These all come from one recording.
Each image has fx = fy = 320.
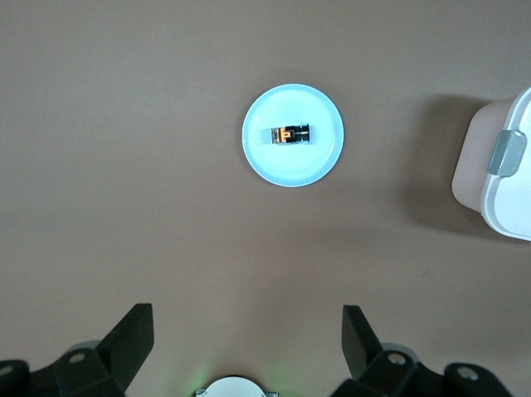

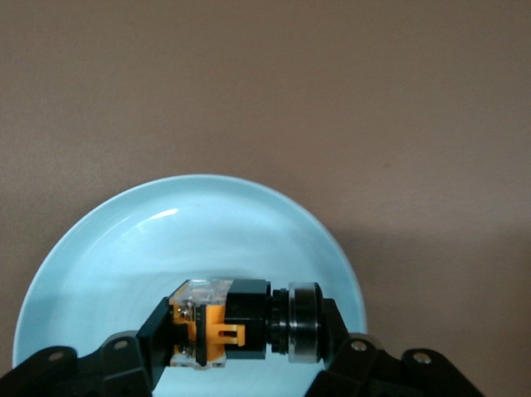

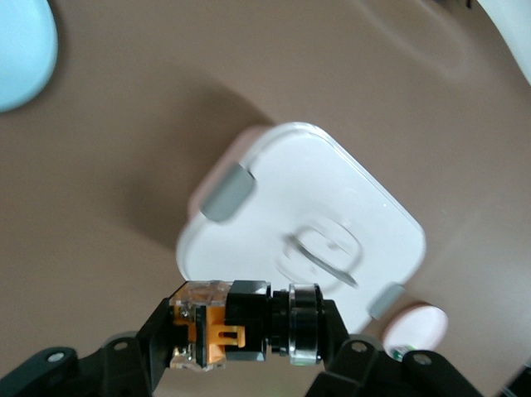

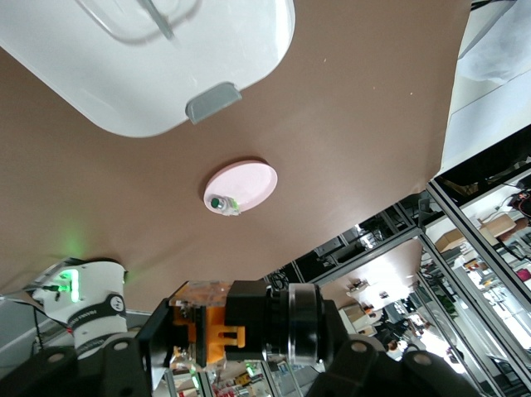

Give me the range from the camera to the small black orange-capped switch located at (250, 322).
0.132 metres
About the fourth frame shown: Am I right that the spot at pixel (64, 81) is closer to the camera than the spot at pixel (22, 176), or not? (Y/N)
Y
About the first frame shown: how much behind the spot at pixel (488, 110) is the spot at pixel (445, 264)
0.114 metres
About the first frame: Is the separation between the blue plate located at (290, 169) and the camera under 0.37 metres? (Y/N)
N
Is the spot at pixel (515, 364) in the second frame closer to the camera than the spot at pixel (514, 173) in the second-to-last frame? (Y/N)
Y
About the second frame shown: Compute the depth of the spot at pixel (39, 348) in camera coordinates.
0.167 metres
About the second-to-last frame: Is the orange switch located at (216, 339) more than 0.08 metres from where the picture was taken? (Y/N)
Y
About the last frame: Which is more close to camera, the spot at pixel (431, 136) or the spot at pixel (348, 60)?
The spot at pixel (348, 60)
